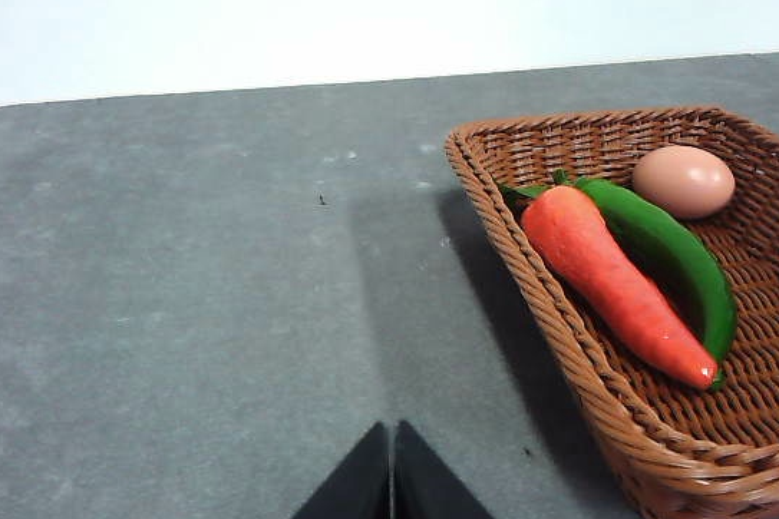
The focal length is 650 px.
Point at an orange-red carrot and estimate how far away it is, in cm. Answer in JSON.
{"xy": [564, 228], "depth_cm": 33.7}
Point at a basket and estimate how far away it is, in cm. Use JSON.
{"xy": [736, 455], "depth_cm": 18.7}
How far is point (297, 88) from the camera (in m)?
0.711
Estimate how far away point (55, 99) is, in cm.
68.2
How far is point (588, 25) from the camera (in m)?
0.722
